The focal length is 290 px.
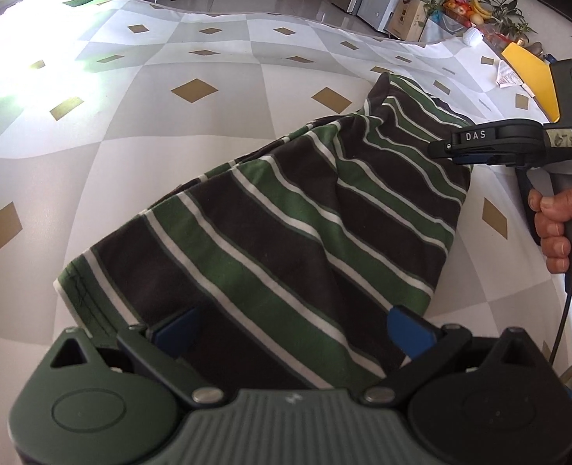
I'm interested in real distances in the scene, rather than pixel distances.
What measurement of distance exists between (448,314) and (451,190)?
0.134 m

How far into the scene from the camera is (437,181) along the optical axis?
0.262 m

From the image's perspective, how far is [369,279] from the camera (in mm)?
187

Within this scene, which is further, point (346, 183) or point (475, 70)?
point (475, 70)

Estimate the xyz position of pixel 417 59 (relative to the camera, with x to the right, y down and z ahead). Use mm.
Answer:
(388, -521, 692)

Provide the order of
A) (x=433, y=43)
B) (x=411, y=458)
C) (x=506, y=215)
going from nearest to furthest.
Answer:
(x=411, y=458) < (x=506, y=215) < (x=433, y=43)

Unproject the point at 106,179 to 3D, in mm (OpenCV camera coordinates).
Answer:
(-147, -44, 204)

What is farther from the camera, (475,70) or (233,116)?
(475,70)

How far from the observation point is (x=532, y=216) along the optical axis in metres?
0.300

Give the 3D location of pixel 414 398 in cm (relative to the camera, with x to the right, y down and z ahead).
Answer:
(3.0, 3.8, 5.5)

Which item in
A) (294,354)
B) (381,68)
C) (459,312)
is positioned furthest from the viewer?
(381,68)

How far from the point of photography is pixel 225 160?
24.1 cm

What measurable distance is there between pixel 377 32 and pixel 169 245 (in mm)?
2518

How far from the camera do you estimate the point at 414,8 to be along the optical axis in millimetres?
1421

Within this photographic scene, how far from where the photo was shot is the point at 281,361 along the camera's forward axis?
0.458 ft

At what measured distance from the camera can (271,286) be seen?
161 millimetres

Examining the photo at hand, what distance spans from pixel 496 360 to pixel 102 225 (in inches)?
9.10

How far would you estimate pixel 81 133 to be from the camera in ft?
0.766

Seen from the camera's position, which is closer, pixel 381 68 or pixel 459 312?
pixel 459 312

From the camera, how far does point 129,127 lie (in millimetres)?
245

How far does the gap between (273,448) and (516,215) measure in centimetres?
42.1

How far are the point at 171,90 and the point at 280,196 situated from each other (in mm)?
215
